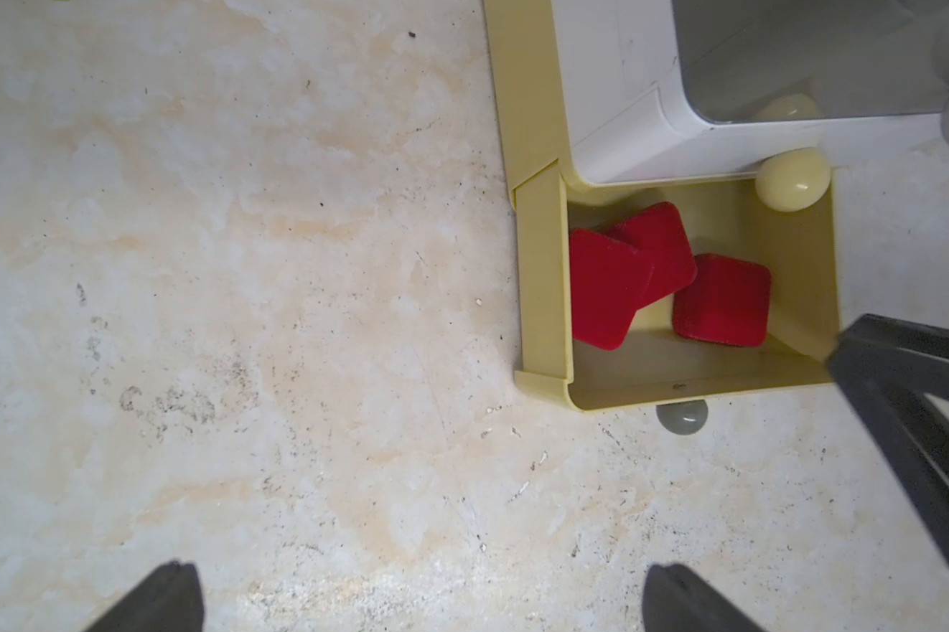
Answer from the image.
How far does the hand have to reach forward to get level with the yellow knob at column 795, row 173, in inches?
Still 6 in.
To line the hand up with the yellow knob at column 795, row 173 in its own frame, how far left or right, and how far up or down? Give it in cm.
You'd move 17 cm right and 4 cm up.
